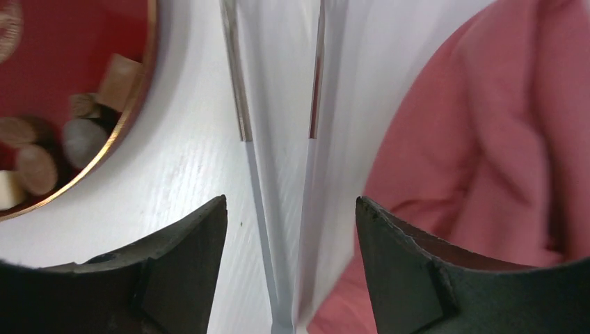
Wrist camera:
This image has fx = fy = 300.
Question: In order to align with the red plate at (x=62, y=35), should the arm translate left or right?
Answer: left

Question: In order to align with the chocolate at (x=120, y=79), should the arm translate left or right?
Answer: left

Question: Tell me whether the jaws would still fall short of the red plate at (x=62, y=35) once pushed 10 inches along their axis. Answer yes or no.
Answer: no

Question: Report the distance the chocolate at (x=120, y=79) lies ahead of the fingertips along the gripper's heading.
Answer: about 0.093 meters

